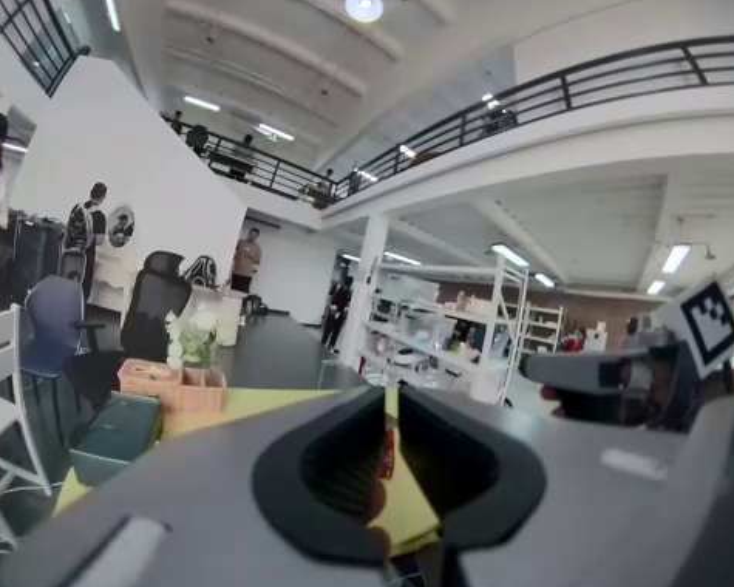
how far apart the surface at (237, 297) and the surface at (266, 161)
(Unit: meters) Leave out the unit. 3.38
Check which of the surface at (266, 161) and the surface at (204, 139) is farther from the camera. surface at (266, 161)
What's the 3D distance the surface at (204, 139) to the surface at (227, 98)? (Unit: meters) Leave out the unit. 2.08
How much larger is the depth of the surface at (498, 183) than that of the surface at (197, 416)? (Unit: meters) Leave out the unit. 1.15
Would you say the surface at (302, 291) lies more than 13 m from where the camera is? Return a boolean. false
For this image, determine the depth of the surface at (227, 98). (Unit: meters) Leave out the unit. 4.34
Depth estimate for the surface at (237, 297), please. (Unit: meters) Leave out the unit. 3.00
